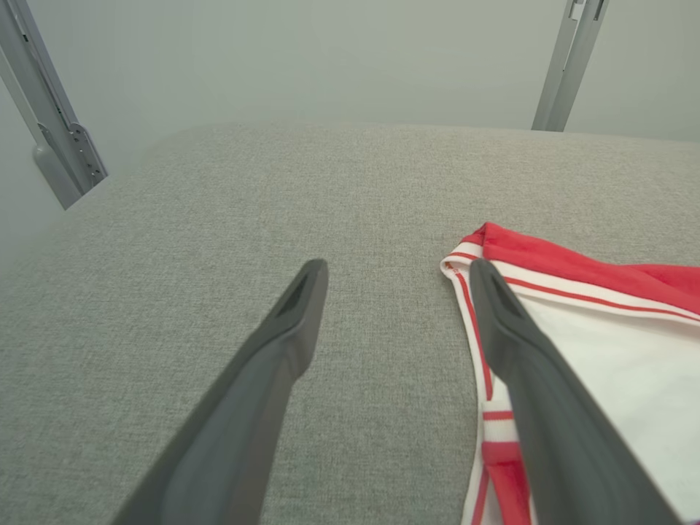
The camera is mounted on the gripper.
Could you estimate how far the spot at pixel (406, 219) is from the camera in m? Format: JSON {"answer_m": 0.268}
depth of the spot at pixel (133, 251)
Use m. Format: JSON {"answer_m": 0.264}
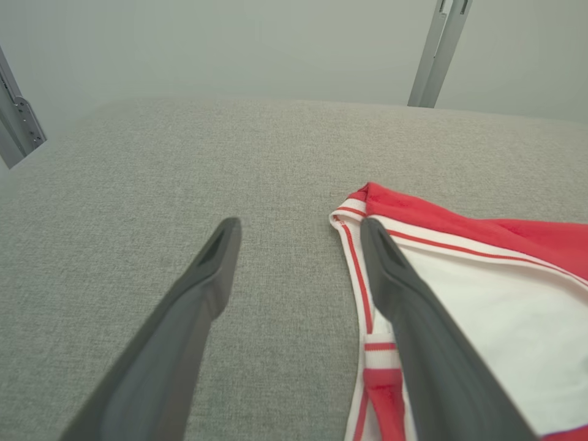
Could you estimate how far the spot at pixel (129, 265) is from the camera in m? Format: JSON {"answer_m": 0.198}
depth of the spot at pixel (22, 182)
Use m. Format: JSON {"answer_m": 0.270}
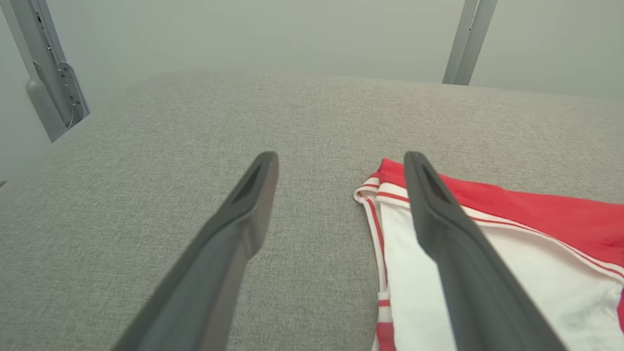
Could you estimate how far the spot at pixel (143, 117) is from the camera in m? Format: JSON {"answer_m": 0.368}
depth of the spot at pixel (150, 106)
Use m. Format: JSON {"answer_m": 0.392}
